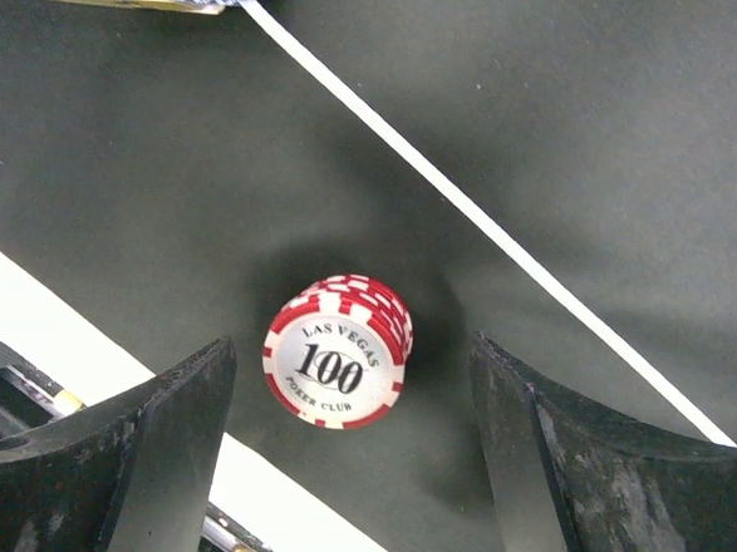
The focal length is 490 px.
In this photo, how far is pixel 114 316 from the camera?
0.583 ft

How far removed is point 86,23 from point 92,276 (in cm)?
8.1

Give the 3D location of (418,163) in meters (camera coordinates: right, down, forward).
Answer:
(0.015, -0.033, 0.145)

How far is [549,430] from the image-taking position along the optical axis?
85 millimetres

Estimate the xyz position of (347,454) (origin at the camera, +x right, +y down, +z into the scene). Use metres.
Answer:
(-0.008, 0.067, 0.184)

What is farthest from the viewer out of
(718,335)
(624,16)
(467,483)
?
(467,483)

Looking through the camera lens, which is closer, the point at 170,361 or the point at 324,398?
the point at 324,398

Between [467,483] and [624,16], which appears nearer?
[624,16]

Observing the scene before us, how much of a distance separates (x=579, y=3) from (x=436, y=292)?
88mm

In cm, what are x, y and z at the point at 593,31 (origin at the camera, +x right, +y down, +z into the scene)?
(5.8, -6.3, 12.7)

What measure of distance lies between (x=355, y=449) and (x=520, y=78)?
136mm

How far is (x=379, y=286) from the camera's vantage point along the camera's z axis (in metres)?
0.154

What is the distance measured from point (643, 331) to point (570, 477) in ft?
0.308

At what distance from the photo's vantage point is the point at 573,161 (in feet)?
0.453

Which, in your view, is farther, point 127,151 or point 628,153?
point 127,151

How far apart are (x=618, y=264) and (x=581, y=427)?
8.2 centimetres

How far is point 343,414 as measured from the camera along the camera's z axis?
14.0cm

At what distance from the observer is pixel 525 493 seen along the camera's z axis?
97mm

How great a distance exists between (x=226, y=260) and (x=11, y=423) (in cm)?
13.1

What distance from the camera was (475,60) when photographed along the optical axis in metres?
0.133

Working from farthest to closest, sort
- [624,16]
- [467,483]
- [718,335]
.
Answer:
[467,483] → [718,335] → [624,16]

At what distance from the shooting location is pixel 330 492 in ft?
0.627

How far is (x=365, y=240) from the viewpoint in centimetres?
15.5
